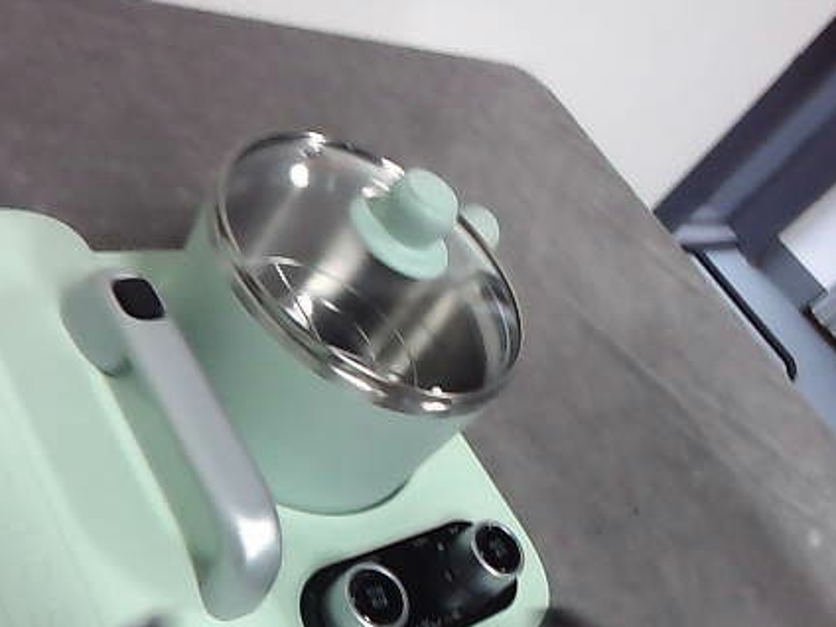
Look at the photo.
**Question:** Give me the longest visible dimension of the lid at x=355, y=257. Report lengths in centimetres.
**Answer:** 15.1 centimetres

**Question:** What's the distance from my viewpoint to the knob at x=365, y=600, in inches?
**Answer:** 14.7 inches

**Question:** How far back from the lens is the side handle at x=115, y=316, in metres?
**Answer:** 0.332 metres

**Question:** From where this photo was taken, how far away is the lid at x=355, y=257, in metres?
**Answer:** 0.399 metres

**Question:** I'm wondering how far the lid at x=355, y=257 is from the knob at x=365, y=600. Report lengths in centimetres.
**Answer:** 15.0 centimetres

